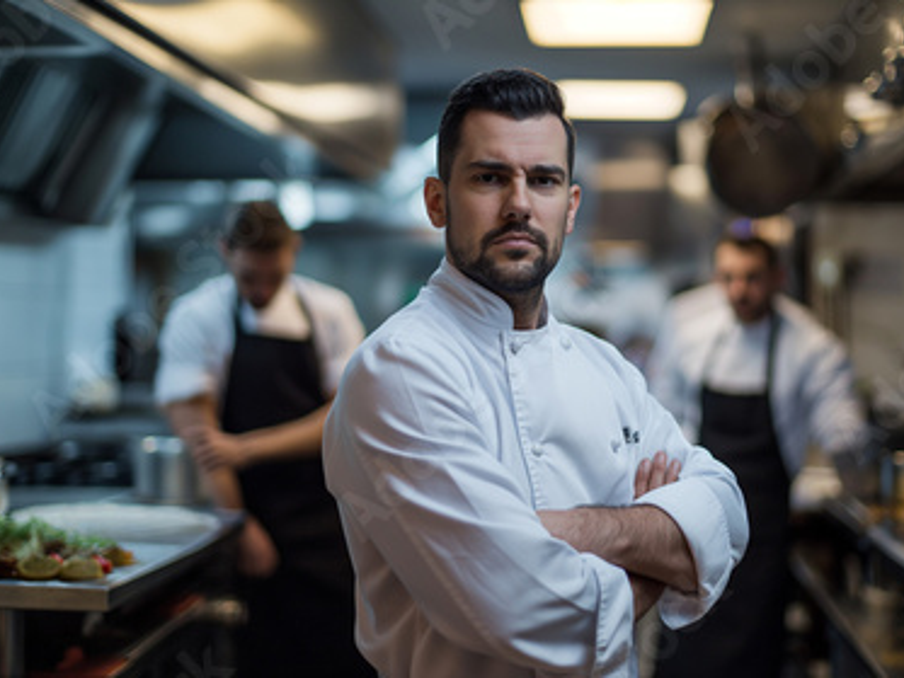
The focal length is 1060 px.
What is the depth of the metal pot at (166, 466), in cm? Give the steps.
Endpoints: (133, 475), (207, 475)
Actual size ~ 17.0 cm
Size in the image = 207 - 133 = 74 px
Distance = focal length * actual size / size in the image = 1060 * 17.0 / 74 = 243.5 cm
